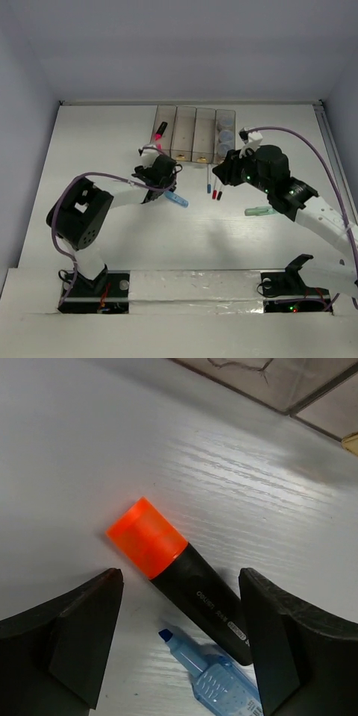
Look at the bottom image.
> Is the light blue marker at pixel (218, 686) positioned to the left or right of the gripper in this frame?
From what I can see, right.
